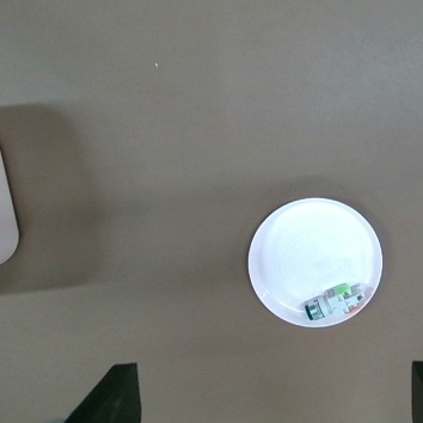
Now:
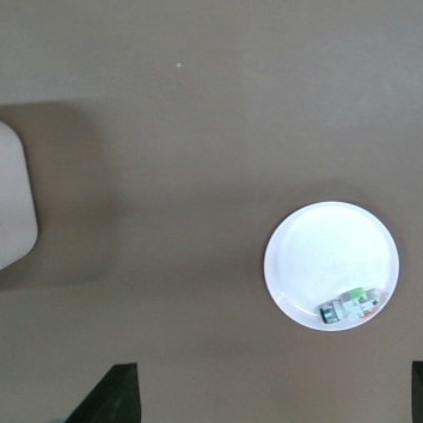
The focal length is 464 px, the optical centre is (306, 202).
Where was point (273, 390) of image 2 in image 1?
[261, 388]
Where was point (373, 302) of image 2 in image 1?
[358, 298]
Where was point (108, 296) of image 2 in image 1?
[92, 299]
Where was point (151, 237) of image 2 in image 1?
[133, 238]
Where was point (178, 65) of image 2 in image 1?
[156, 64]
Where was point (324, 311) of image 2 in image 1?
[309, 307]
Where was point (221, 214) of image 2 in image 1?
[204, 213]
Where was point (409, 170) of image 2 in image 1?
[390, 164]
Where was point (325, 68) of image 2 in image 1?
[304, 65]
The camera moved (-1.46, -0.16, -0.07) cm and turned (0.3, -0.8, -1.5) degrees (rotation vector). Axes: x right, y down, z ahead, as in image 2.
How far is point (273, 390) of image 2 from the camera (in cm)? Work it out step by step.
In image 1: (261, 388)
Lens distortion: small
Corrected for the turn = (261, 388) rotated by (-0.3, 0.8, 1.5) degrees = (263, 389)
Parallax in x = 263 - 273 = -10 px
Pixels from centre = 263 - 306 = -43 px
Depth = (focal length · move right - pixels from centre · move ahead) / parallax = (464 · (-1.46) - (-43) · (-0.07)) / (-10) = (-677.44 - 3.01) / (-10) = -680.45 / (-10) = 68.0 cm
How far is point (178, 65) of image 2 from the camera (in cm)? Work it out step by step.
In image 1: (156, 64)
Lens distortion: small
Corrected for the turn = (156, 64) rotated by (-0.3, 0.8, 1.5) degrees = (167, 63)
Parallax in x = 167 - 178 = -11 px
Pixels from centre = 167 - 306 = -139 px
Depth = (focal length · move right - pixels from centre · move ahead) / parallax = (464 · (-1.46) - (-139) · (-0.07)) / (-11) = (-677.44 - 9.73) / (-11) = -687.17 / (-11) = 62.5 cm
